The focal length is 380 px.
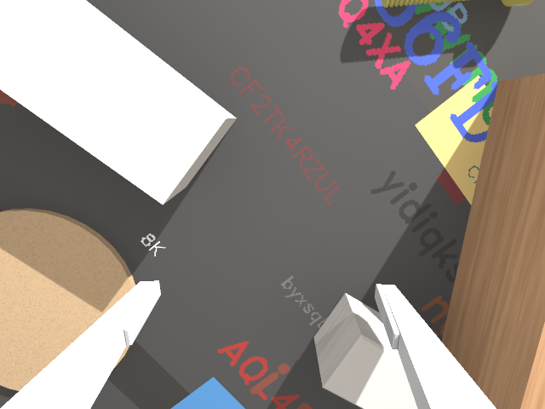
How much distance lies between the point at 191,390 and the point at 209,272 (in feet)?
0.215

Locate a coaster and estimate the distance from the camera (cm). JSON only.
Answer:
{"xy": [22, 290], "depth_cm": 18.0}

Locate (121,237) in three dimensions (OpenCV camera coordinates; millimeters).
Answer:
(-69, 15, 178)

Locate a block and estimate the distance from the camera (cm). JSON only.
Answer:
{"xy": [361, 359], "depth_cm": 14.8}

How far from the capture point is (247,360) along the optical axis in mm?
192

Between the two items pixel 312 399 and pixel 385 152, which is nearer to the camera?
pixel 385 152

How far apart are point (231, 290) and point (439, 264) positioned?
0.333 feet

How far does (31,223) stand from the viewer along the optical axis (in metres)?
0.173

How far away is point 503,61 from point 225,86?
12.0 centimetres

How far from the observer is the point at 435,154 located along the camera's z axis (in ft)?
0.550

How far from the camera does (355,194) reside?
0.565 ft

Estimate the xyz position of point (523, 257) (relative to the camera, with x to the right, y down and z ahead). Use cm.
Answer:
(9.2, 1.9, 13.4)

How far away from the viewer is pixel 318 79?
161 millimetres

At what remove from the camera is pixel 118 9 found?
0.157 metres

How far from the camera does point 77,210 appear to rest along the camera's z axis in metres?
0.175

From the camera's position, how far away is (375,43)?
0.158m

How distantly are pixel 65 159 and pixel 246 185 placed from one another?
8.0cm
